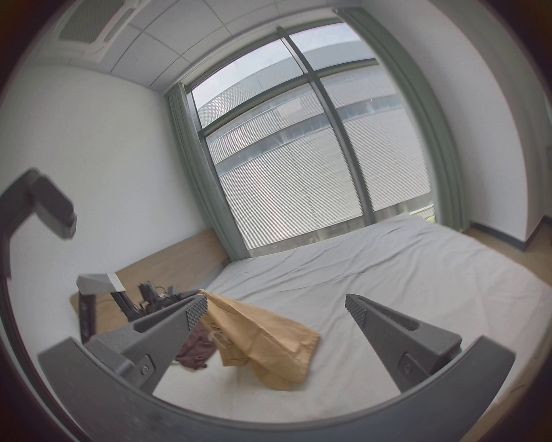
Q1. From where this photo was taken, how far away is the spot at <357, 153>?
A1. 1.20 meters

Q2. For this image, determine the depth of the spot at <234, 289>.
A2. 1.04 meters

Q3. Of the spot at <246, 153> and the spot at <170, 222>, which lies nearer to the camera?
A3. The spot at <170, 222>

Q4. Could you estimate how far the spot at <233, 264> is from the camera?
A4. 1.62 meters

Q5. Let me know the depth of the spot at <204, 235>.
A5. 1.52 meters

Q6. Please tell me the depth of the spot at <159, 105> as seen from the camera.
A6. 1.33 meters

